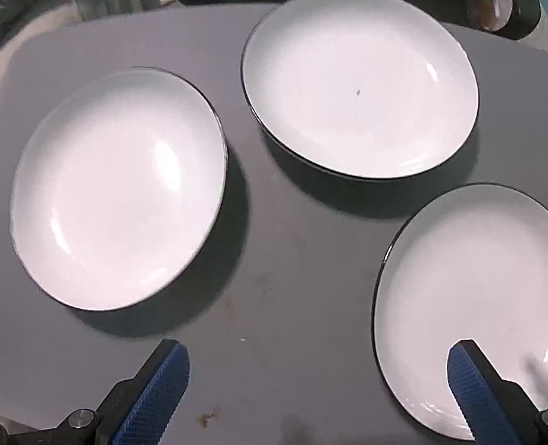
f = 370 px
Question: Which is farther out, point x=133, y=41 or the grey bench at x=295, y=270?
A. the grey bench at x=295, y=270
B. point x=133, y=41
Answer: B. point x=133, y=41

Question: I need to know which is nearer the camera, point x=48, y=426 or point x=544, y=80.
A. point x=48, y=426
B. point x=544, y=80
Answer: A. point x=48, y=426

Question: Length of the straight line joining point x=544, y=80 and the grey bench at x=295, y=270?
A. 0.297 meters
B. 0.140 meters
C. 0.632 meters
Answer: A. 0.297 meters

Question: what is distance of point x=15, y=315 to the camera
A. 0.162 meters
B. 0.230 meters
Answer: B. 0.230 meters

